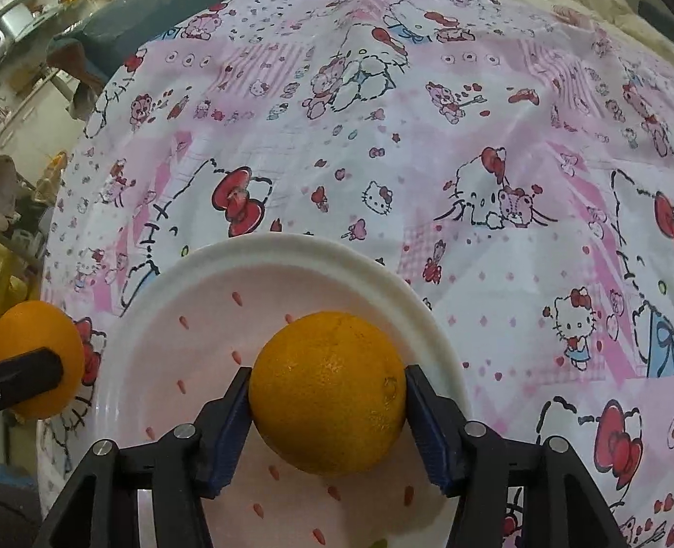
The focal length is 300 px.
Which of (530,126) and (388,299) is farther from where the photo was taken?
(530,126)

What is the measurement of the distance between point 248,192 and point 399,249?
0.356 feet

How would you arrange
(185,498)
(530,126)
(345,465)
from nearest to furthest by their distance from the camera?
(185,498) < (345,465) < (530,126)

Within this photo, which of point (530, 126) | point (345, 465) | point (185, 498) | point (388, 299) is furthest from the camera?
point (530, 126)

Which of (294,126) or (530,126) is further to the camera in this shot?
(294,126)

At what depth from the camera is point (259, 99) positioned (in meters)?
0.236

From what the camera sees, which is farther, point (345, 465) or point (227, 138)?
point (227, 138)

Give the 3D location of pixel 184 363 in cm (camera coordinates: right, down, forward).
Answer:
(-8.9, 5.1, 15.3)

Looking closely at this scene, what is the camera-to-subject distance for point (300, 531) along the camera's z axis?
10.3 cm

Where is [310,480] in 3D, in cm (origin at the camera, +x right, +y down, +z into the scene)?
(-1.2, 9.7, 11.7)

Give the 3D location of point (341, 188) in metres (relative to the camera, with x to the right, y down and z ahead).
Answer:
(0.003, -0.048, 0.165)

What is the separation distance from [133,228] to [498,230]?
25.0 cm

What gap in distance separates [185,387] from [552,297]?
203 mm

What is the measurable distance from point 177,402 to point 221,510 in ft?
0.221

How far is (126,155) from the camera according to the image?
229mm

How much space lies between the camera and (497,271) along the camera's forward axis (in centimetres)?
13.5

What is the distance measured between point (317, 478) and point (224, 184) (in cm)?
19.4

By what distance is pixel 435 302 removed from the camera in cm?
13.7

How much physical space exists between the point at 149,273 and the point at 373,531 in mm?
202

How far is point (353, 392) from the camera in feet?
0.279

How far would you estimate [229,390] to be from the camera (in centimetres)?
9.6

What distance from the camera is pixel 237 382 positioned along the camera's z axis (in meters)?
0.101

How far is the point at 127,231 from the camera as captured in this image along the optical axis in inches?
7.56
